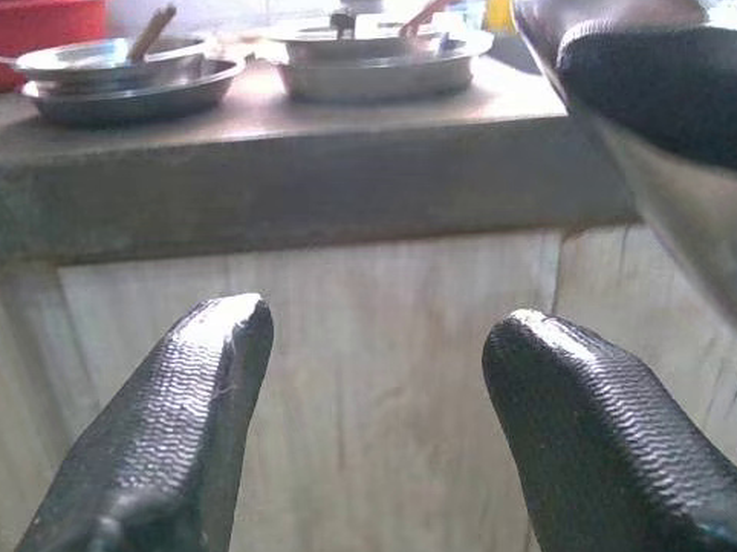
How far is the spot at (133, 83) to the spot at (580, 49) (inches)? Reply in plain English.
The spot at (133, 83) and the spot at (580, 49) are 14.3 in apart.

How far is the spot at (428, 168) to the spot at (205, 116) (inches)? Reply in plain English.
The spot at (428, 168) and the spot at (205, 116) are 7.0 in apart.

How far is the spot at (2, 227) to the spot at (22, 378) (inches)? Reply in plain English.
The spot at (2, 227) and the spot at (22, 378) are 4.7 in apart.

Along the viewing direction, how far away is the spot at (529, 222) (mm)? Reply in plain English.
Measured from the camera, the spot at (529, 222) is 450 mm away.

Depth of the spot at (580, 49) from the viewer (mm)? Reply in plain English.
The z-distance from the camera to the spot at (580, 49) is 155 mm.

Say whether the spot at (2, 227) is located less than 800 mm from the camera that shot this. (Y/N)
Y.

